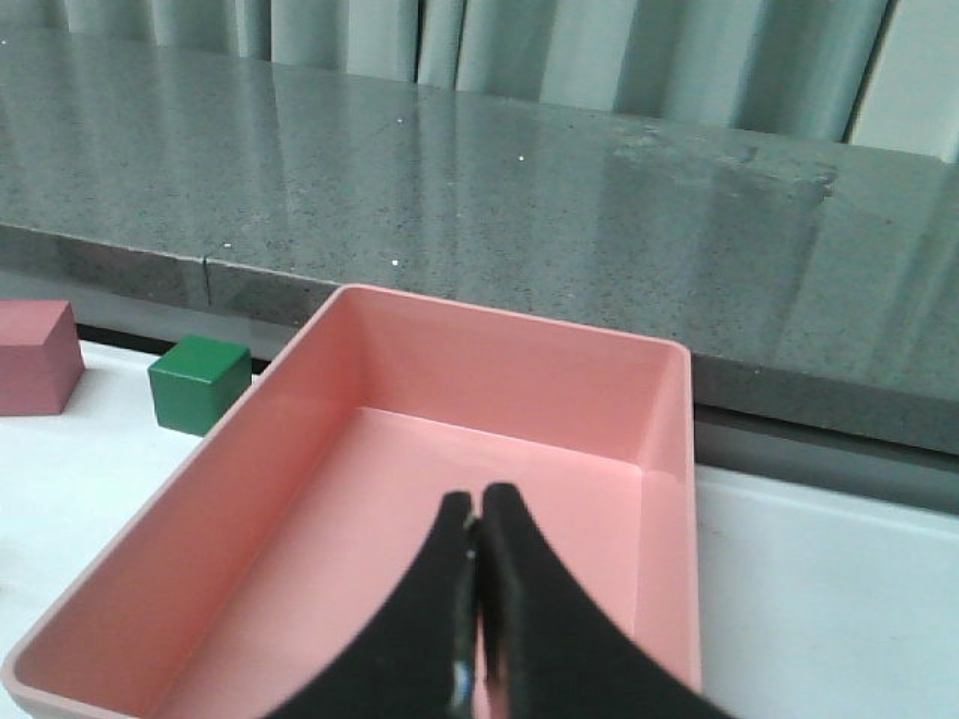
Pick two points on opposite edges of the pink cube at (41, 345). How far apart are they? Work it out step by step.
Real size ≈ 8.1 cm
Opposite edges: (41, 300), (41, 414)
Size in pixels = 414 - 300 = 114 px
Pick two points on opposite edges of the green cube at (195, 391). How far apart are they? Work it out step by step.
Real size ≈ 6.6 cm
Opposite edges: (187, 431), (207, 339)
Size in pixels = √((207 - 187)² + (431 - 339)²) = 94 px
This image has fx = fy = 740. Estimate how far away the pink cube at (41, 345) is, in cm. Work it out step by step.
Distance = focal length · real size / size in pixels = 740 · 8.1 / 114 = 52.6 cm
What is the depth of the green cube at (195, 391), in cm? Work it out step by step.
Distance = focal length · real size / size in pixels = 740 · 6.6 / 94 = 52.0 cm
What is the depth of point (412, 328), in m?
0.511
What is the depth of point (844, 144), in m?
1.017
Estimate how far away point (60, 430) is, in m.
0.509
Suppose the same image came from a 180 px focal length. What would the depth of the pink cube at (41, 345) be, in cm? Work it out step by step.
Distance = focal length · real size / size in pixels = 180 · 8.1 / 114 = 12.8 cm
